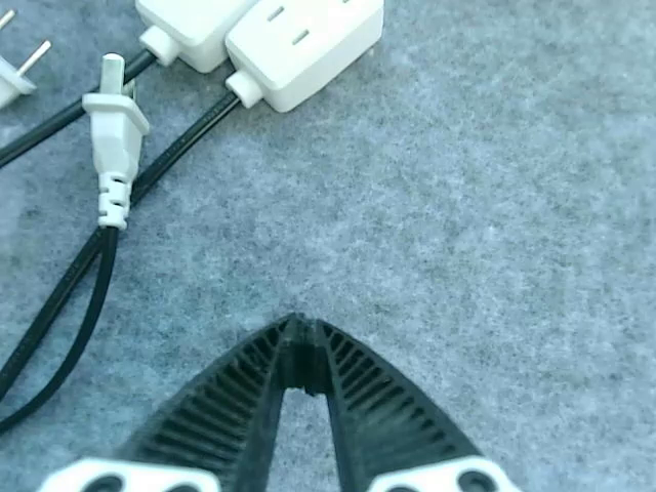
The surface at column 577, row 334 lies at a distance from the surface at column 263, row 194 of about 0.110 m.
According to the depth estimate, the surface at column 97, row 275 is 0.140 m from the camera.
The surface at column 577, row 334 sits 0.146 m from the camera.
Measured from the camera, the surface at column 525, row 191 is 0.154 m away.
